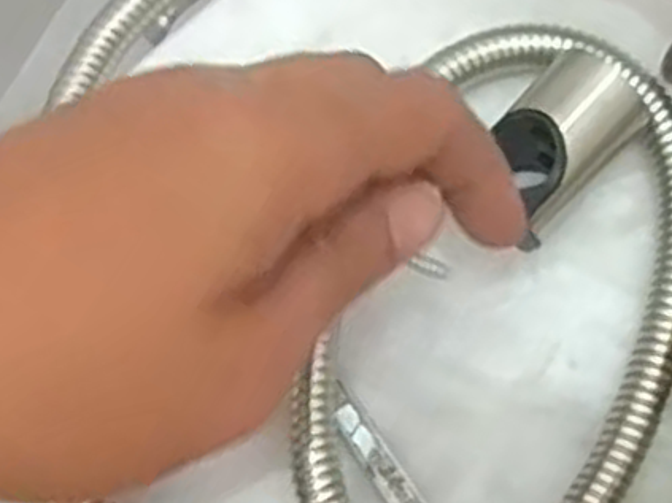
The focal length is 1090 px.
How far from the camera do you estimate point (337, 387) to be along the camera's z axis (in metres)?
0.292

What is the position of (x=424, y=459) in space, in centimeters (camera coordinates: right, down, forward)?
(2.4, 5.7, 29.5)

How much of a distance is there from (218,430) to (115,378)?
0.023 m

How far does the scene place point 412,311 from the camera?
1.002ft

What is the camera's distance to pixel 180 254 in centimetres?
18.2

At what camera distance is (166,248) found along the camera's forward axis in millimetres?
181

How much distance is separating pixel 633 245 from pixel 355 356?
0.086 m

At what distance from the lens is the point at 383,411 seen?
0.298m

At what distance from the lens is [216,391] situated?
19.3cm

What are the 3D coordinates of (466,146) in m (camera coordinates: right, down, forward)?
(0.028, -0.023, 0.234)

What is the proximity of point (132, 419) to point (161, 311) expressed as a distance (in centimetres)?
2.1

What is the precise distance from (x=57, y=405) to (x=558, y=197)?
0.157m

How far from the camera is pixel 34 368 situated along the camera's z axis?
7.01 inches

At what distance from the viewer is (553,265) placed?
1.014ft

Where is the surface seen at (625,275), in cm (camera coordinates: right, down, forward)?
(8.2, 0.7, 30.5)

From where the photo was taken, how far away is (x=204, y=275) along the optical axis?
185 millimetres
